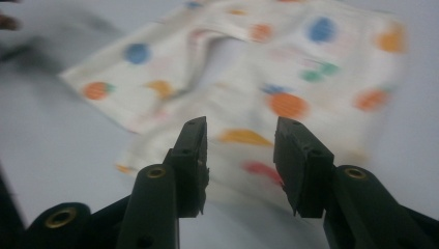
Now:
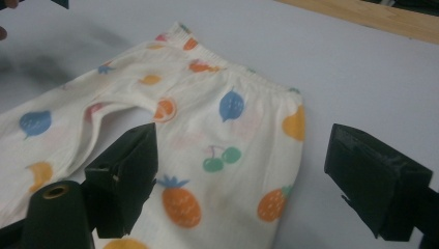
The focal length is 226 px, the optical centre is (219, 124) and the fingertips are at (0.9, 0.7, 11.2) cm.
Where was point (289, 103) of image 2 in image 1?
[383, 22]
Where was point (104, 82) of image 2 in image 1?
[194, 17]
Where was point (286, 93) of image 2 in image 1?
[377, 15]
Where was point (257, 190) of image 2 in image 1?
[358, 93]
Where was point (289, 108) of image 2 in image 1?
[384, 26]
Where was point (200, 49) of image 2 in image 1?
out of view
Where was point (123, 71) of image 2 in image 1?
[209, 6]
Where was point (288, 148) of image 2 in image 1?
[386, 61]
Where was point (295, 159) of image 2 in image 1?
[395, 67]
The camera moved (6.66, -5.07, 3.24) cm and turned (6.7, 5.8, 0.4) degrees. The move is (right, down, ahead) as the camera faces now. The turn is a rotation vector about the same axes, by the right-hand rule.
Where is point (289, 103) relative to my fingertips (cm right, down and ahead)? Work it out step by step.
Same point in image 1: (383, 22)
Lens distortion: small
Without the rotation = (383, 22) rotated by (-6.7, -5.8, -0.4) degrees = (344, 57)
Parallax in x = 344 - 289 = 55 px
Pixels from centre = 344 - 219 = 125 px
Depth = (focal length * move right - pixels from centre * move ahead) / parallax = (226 * 6.66 - 125 * 3.24) / 55 = (1505.16 - 405) / 55 = 1100.16 / 55 = 20.0 cm
Right of the camera = (x - centre x) * depth / focal length = (289 - 219) * 20.0 / 226 = 6.2 cm
Down from the camera = (y - centre y) * depth / focal length = (103 - 124) * 20.0 / 226 = -1.9 cm
From the fingertips = (right, down, depth) - fingertips = (6.2, -1.9, 20.0) - (0.9, 0.7, 11.2) = (5.3, -2.6, 8.8) cm
Would closing now pinch that exact spot? no
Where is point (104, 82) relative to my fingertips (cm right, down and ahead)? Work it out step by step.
Same point in image 1: (194, 17)
Lens distortion: small
Without the rotation = (194, 17) rotated by (-6.7, -5.8, -0.4) degrees = (172, 47)
Parallax in x = 172 - 104 = 68 px
Pixels from centre = 172 - 219 = -47 px
Depth = (focal length * move right - pixels from centre * move ahead) / parallax = (226 * 6.66 - (-47) * 3.24) / 68 = (1505.16 - (-152.28)) / 68 = 1657.44 / 68 = 24.4 cm
Right of the camera = (x - centre x) * depth / focal length = (104 - 219) * 24.4 / 226 = -12.4 cm
Down from the camera = (y - centre y) * depth / focal length = (82 - 124) * 24.4 / 226 = -4.5 cm
From the fingertips = (right, down, depth) - fingertips = (-12.4, -4.5, 24.4) - (0.9, 0.7, 11.2) = (-13.3, -5.2, 13.2) cm
Would closing now pinch that exact spot? no
